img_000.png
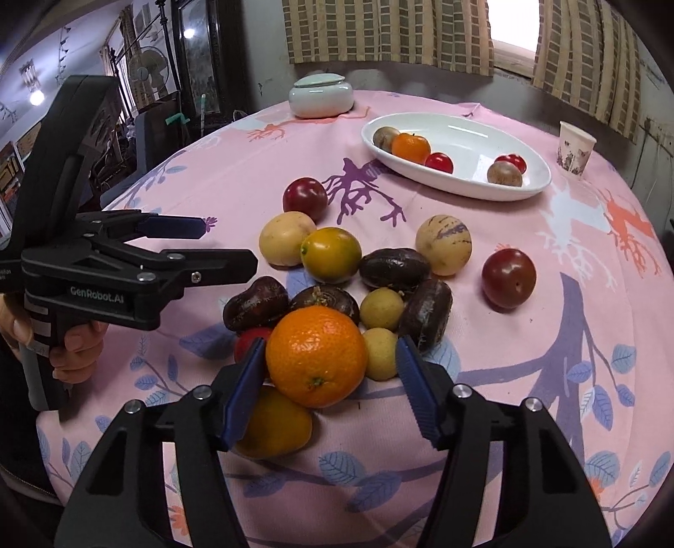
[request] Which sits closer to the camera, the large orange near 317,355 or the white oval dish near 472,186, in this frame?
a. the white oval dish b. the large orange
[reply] b
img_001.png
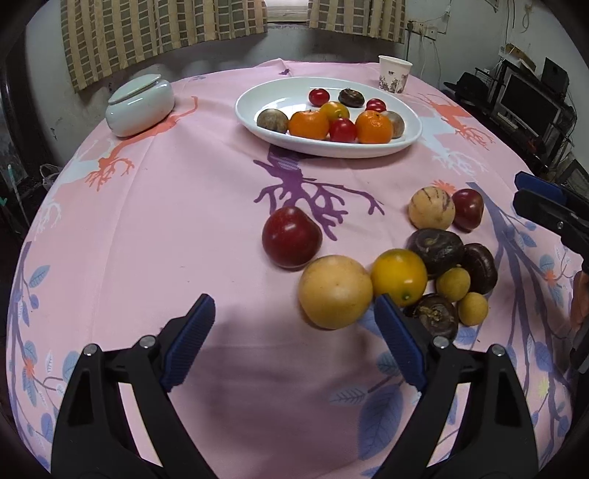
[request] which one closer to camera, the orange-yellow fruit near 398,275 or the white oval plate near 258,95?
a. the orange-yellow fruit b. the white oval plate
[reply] a
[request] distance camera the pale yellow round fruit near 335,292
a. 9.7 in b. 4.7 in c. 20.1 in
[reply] b
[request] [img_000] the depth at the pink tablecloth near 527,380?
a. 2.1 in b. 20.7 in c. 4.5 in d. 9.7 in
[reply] c
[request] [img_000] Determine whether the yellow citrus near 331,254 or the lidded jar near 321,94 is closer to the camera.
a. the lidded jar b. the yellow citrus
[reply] b
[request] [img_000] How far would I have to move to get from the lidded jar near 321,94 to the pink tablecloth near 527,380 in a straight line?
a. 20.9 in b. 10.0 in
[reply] a
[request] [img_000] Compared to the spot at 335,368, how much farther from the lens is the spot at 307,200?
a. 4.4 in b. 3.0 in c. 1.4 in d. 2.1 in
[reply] a
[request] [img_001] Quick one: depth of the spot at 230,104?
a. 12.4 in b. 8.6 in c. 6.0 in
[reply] a
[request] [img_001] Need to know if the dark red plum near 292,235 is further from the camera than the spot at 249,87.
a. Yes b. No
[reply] b
